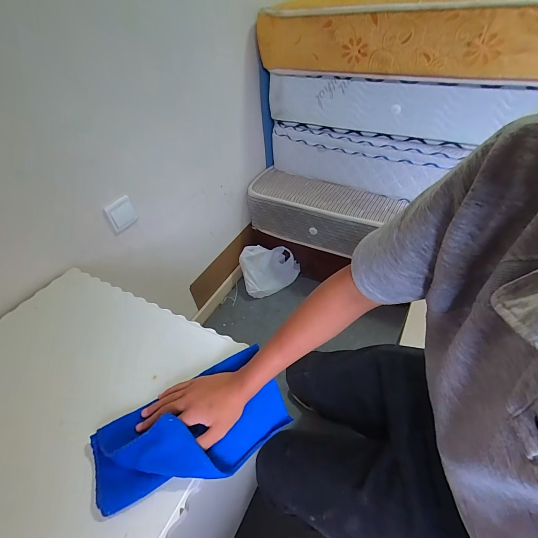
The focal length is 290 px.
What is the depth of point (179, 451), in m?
0.416
